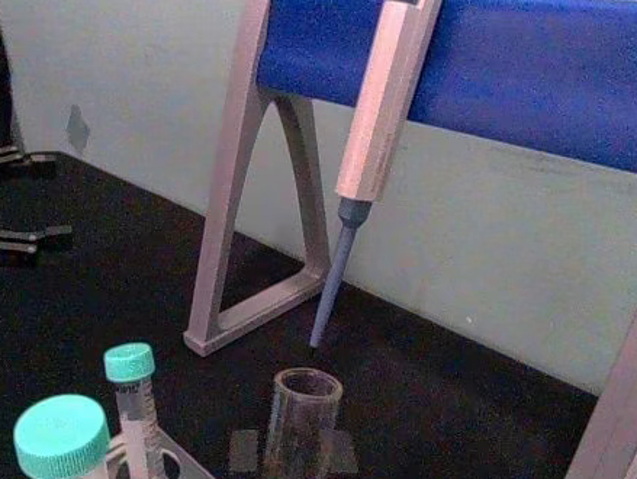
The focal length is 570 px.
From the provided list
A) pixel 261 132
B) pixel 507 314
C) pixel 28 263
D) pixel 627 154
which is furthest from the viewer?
pixel 261 132

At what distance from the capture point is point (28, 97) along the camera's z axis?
2.933 ft

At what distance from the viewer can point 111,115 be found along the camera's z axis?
2.479ft

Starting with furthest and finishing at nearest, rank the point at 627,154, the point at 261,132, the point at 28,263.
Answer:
the point at 261,132, the point at 28,263, the point at 627,154

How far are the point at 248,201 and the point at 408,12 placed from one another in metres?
0.37

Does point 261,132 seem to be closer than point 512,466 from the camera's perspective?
No

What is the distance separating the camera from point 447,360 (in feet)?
1.52

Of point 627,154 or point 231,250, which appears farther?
point 231,250

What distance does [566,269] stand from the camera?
0.43 metres

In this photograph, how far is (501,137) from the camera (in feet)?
0.96

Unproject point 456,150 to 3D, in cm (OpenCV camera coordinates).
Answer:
(10.5, -6.8, 45.3)

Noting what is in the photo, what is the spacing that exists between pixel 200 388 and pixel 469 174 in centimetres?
26.0

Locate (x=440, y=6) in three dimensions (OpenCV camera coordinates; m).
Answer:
(0.061, -0.118, 0.301)

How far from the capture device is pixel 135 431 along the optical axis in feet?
0.82

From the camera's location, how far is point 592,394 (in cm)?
44.6

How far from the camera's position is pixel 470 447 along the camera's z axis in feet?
1.25

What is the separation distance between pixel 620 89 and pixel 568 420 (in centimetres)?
24.8

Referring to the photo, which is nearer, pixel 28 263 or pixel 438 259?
pixel 28 263

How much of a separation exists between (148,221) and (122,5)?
255 millimetres

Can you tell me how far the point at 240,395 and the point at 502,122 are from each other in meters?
0.26

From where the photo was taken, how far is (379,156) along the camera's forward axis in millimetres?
312

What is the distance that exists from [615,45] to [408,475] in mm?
260

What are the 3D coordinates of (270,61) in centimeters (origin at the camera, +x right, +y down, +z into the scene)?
(-3.2, -11.8, 38.3)
